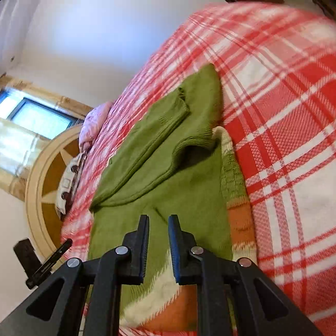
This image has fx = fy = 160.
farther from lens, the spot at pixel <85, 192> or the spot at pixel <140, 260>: the spot at pixel <85, 192>
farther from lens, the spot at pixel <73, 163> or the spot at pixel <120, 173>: the spot at pixel <73, 163>
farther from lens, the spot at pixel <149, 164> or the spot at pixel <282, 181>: the spot at pixel <149, 164>
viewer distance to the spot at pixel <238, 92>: 7 in
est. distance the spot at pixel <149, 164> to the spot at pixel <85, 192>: 27 in
